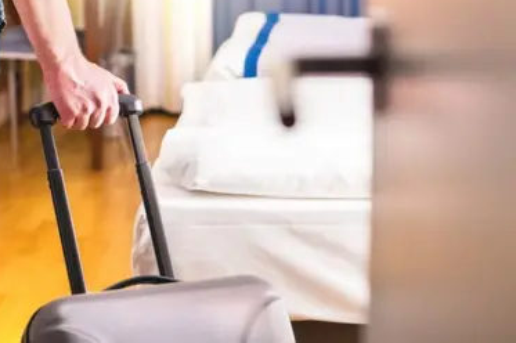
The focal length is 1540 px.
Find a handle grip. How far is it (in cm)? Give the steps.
Location: (53, 116)
Endpoints: (29, 116), (141, 104)
Size in the image = √((141 - 29)² + (116 - 104)²) = 113 px
Physical size ≈ 22.3 cm
Depth = focal length · physical size / size in the image = 1540 · 22.3 / 113 = 303.9 cm
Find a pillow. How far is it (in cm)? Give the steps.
Location: (269, 161)
Endpoints: (161, 158), (368, 166)
Size in the image = √((368 - 161)² + (166 - 158)²) = 207 px
Physical size ≈ 50.7 cm
Depth = focal length · physical size / size in the image = 1540 · 50.7 / 207 = 377.2 cm
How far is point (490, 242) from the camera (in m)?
1.737
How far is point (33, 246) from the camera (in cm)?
506.1
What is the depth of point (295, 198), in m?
3.729
